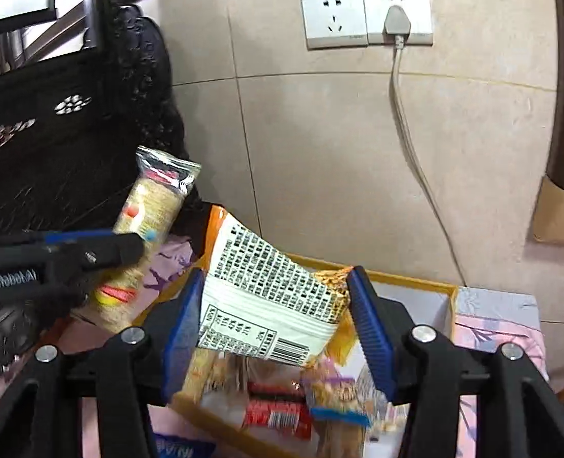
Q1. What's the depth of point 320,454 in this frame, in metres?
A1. 0.261m

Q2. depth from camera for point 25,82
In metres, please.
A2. 0.321m

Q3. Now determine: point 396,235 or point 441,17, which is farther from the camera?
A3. point 396,235

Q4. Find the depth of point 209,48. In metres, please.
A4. 0.455m

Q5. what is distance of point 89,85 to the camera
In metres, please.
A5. 0.430m

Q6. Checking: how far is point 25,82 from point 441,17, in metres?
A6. 0.597m

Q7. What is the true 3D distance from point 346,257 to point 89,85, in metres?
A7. 0.555m

